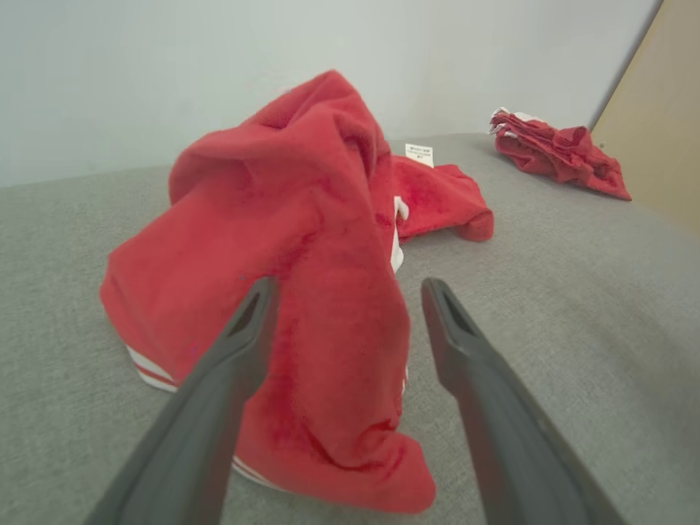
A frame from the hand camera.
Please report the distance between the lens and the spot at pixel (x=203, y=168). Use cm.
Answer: The depth is 15.3 cm.
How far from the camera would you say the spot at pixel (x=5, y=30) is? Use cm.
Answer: Depth: 32.6 cm.
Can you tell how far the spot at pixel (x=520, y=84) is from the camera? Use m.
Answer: It's roughly 0.838 m from the lens.
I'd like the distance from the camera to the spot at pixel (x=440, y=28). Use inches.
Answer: Around 24.8 in.
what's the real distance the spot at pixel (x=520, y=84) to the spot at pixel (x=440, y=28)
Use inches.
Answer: approx 12.4 in
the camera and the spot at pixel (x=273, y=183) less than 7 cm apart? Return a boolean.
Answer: False
